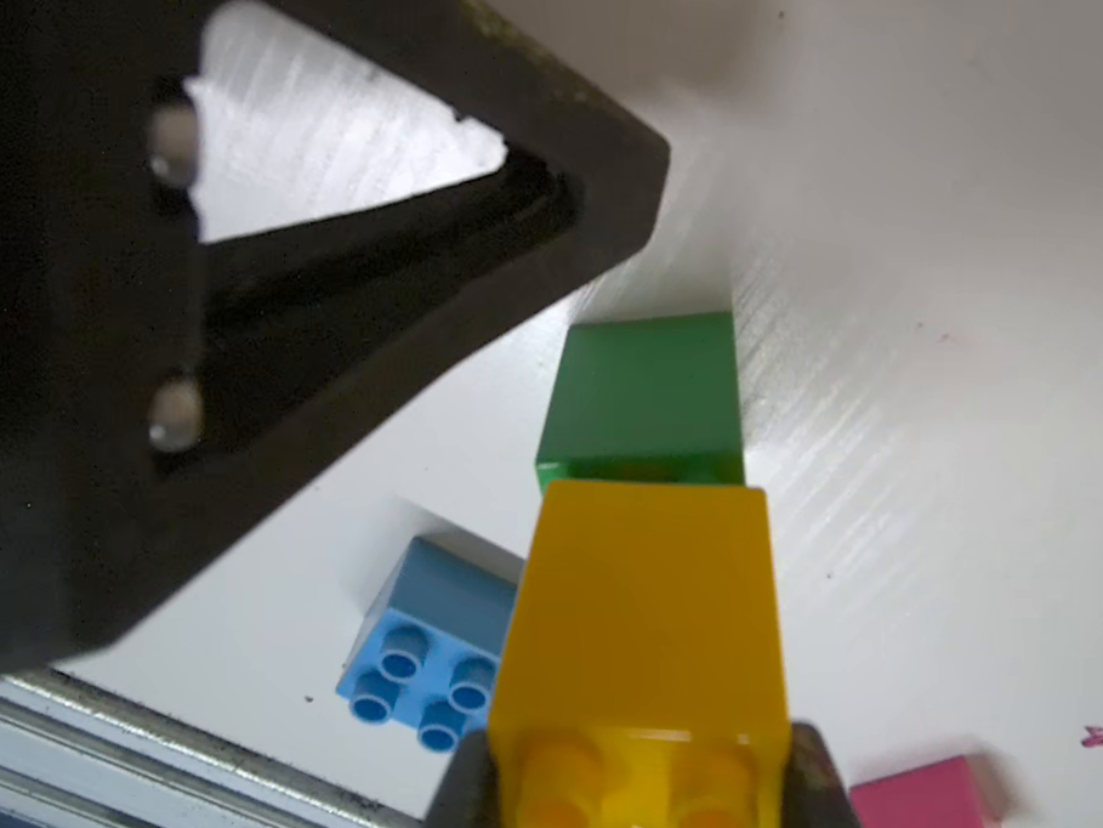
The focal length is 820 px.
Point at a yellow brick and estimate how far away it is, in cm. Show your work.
Pixel: (642, 722)
Endpoints: (492, 710), (788, 723)
Size in the image = √((788 − 492)² + (723 − 710)²) = 296 px
True size ≈ 3.1 cm
Distance = focal length × true size / size in the image = 820 × 3.1 / 296 = 8.6 cm
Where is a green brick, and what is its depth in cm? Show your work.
Pixel: (642, 404)
Endpoints: (551, 401), (738, 398)
Size in the image = √((738 − 551)² + (401 − 398)²) = 187 px
True size ≈ 3.1 cm
Distance = focal length × true size / size in the image = 820 × 3.1 / 187 = 13.6 cm
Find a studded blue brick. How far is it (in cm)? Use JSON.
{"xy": [424, 667], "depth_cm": 17.3}
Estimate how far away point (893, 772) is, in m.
0.21
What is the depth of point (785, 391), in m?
0.16
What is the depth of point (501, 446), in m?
0.17
